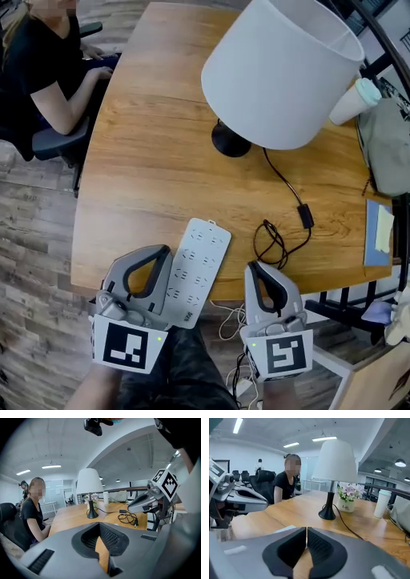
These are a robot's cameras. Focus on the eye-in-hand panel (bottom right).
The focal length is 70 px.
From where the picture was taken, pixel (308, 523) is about 300 millimetres away.
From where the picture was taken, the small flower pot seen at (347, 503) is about 406 millimetres away.
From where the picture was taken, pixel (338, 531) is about 257 millimetres away.
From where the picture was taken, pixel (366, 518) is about 351 millimetres away.
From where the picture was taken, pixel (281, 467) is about 4742 millimetres away.
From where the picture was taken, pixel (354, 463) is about 218 millimetres away.
